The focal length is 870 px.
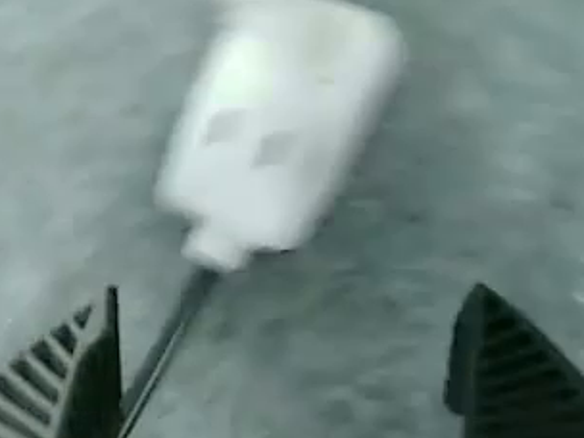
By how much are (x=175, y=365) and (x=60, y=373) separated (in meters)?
0.07

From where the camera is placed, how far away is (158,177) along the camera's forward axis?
0.17m

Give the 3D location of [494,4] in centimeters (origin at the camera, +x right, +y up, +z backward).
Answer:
(3.6, 3.8, -15.9)

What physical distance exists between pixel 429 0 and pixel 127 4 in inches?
2.31

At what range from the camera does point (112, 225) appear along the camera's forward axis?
17.5cm

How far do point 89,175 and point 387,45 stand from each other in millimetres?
65

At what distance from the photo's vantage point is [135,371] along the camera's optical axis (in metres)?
0.17

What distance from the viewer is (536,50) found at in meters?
0.16

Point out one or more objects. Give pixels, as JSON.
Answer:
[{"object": "outlet socket", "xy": [279, 118]}]

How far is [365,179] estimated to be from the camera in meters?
0.17

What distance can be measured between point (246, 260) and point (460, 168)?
4.3 cm

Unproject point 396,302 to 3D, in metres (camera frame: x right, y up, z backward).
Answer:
(0.019, -0.015, -0.167)

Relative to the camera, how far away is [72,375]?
10.4 centimetres

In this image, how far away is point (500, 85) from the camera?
0.16 metres

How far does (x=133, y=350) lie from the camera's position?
17.5 cm
